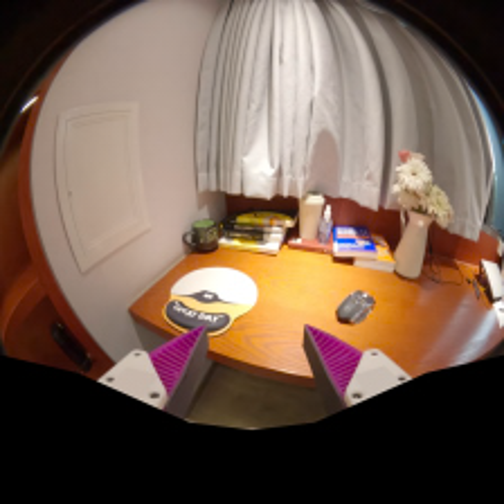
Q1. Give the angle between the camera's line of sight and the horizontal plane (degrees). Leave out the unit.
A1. 29

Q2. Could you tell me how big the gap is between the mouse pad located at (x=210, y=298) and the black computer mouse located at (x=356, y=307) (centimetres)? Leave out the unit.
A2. 19.3

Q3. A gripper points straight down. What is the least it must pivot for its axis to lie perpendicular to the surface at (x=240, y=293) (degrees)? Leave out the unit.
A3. 1

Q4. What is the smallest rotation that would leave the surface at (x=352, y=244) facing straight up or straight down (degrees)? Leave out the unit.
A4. 7

